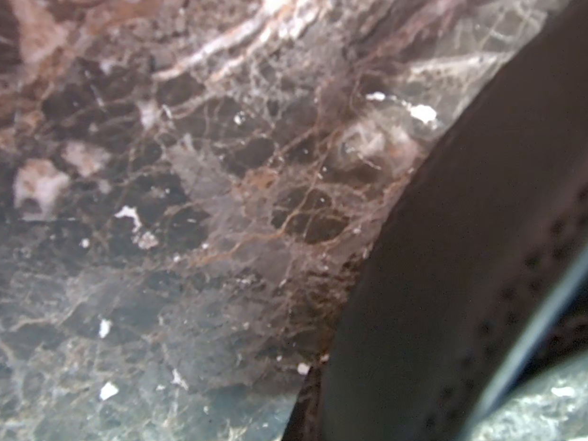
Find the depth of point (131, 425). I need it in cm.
Maybe 10.7 cm.
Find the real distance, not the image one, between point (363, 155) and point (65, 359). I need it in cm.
Approximately 9.8 cm.
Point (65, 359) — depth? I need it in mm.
That's 103 mm.
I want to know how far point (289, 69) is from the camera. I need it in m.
I'd say 0.071 m.
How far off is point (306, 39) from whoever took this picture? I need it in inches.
Somewhere near 2.7 in.
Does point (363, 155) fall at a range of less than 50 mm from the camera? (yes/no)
no
